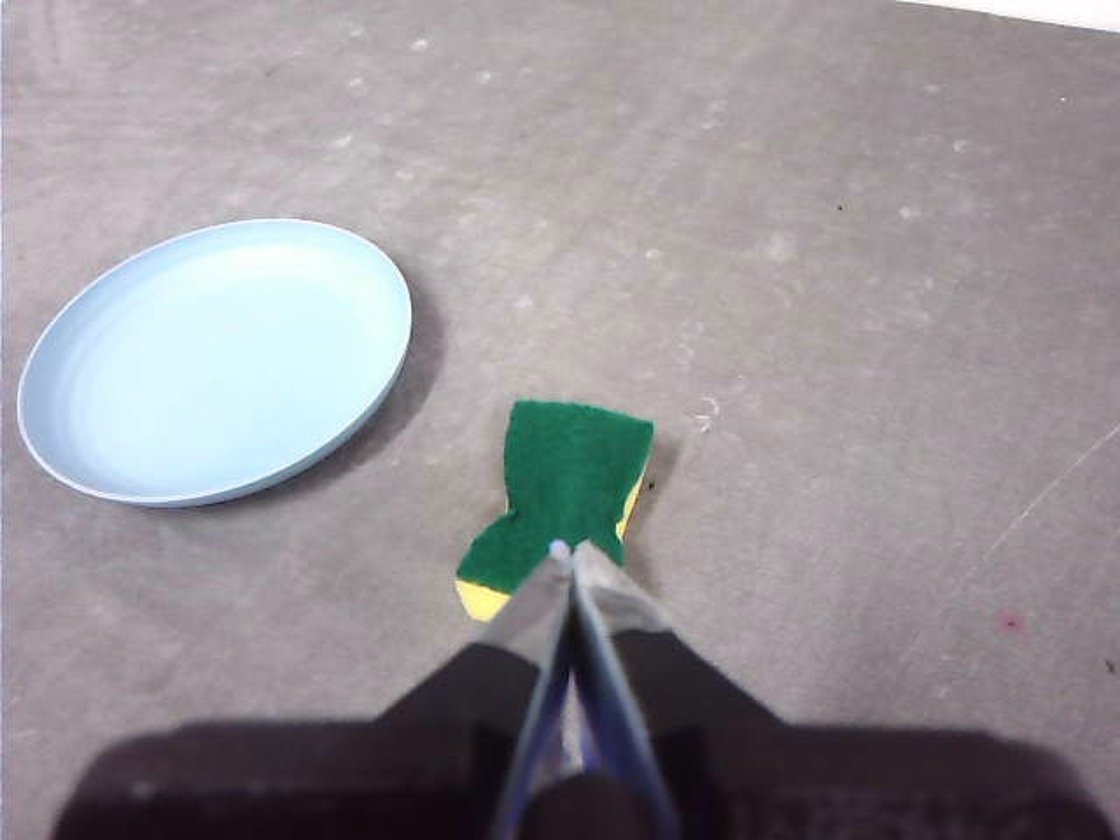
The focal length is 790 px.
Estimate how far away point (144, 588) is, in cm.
35.8
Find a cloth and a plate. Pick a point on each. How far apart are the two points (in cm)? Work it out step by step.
Cloth: pixel (564, 485), depth ≈ 33.7 cm
Plate: pixel (219, 359), depth ≈ 44.0 cm
Difference across the image ≈ 20.2 cm
Depth difference = 44.0 - 33.7 = 10.3 cm
Total distance = sqrt(difference across the image^2 + depth difference^2) = sqrt(20.2^2 + 10.3^2) = 22.7 cm
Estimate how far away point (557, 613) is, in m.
0.105
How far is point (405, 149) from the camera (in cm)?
56.6
